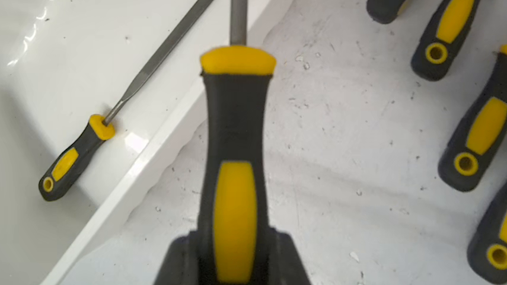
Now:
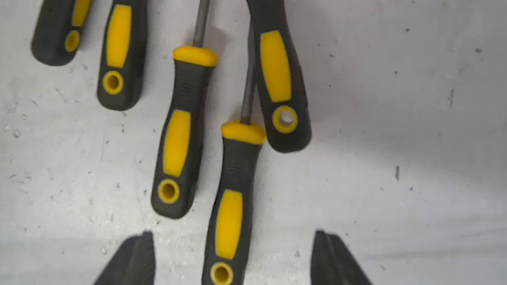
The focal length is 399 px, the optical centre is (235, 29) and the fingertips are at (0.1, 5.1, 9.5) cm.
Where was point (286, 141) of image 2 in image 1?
out of view
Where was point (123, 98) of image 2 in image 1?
[441, 69]
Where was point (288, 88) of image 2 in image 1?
out of view
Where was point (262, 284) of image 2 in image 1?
out of view
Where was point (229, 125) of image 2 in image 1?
out of view
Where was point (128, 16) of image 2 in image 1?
[470, 2]
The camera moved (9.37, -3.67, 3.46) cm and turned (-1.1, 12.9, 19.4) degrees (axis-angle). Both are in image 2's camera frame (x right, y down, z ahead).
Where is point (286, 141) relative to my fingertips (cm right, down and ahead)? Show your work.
In image 1: out of view, so can't triangulate
Estimated depth ≈ 13.8 cm
Right of the camera ≈ 1.8 cm
Down from the camera ≈ 3.6 cm
Offset = (right, down, depth) - fingertips = (1.8, 3.6, 13.8) - (0.1, 5.1, 9.5) = (1.7, -1.5, 4.3) cm
Would the fingertips close on that exact spot? no
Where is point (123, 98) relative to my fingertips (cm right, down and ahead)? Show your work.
In image 1: (441, 69)
Lens distortion: small
With the camera's turn undone = (441, 69) rotated by (1.1, -12.9, -19.4) degrees = (339, 8)
Shift in x = 339 - 123 = 216 px
Pixels from centre = 339 - 235 = 104 px
Depth = (focal length × move right - pixels from centre × move ahead) / shift = (399 × 9.37 - 104 × 3.46) / 216 = (3738.63 - 359.84) / 216 = 3378.79 / 216 = 15.6 cm
Right of the camera ≈ -4.4 cm
Down from the camera ≈ 2.5 cm
Offset = (right, down, depth) - fingertips = (-4.4, 2.5, 15.6) - (0.1, 5.1, 9.5) = (-4.5, -2.6, 6.1) cm
Would the fingertips close on that exact spot? no
